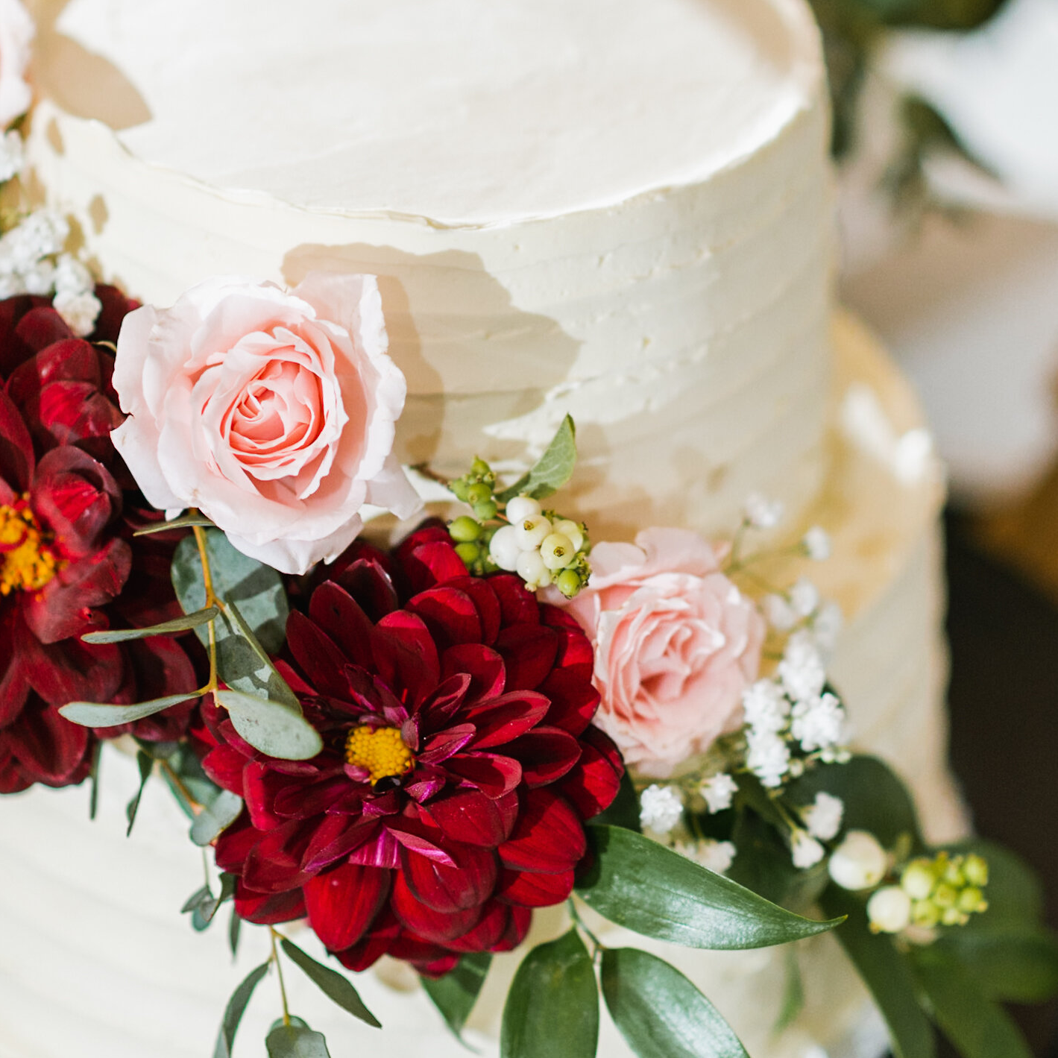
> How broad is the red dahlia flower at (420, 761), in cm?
Roughly 7 cm.
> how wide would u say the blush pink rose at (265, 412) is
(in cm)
Roughly 6 cm.
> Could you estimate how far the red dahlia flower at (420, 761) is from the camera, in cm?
Roughly 43 cm.
